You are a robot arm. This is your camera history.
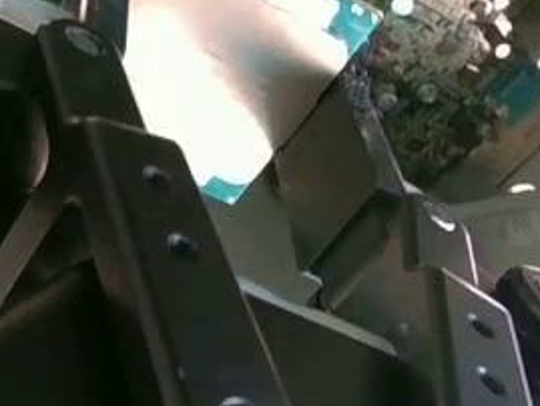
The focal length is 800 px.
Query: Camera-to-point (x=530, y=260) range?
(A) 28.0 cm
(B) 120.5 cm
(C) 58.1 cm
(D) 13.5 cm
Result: A
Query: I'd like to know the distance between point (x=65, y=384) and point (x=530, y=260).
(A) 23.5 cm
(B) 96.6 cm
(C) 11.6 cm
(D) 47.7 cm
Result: A
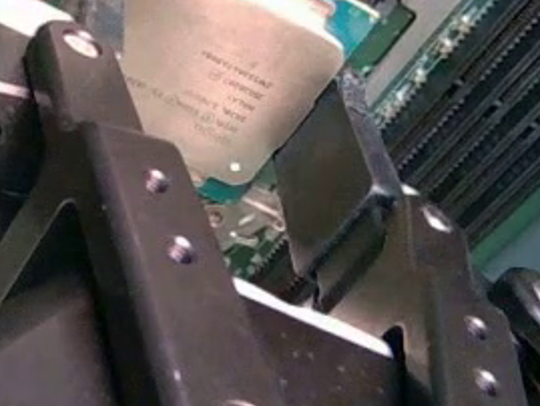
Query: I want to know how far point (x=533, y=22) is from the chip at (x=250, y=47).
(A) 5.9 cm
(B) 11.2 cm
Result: A
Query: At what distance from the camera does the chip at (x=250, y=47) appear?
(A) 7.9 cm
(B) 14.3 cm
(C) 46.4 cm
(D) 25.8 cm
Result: B
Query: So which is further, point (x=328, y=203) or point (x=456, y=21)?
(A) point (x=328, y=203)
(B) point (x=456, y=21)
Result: B
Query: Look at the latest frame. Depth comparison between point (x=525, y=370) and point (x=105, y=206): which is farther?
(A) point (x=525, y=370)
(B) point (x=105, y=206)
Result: A
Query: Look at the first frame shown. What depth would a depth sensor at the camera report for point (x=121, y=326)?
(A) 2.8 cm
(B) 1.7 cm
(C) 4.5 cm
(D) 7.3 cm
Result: D
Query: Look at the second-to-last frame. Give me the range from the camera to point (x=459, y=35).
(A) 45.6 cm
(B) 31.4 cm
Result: B
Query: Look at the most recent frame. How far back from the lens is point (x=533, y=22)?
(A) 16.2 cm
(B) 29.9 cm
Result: A
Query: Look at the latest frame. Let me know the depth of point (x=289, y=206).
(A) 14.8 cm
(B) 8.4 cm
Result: A
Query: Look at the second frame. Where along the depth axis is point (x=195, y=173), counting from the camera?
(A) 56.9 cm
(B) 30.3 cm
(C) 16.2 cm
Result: C
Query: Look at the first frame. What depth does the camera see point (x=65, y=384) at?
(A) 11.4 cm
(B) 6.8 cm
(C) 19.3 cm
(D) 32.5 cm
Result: B
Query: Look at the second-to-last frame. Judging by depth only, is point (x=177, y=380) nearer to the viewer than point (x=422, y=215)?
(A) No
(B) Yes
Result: B
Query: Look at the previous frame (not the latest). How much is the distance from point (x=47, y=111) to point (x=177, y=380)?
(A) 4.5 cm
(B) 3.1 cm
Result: A
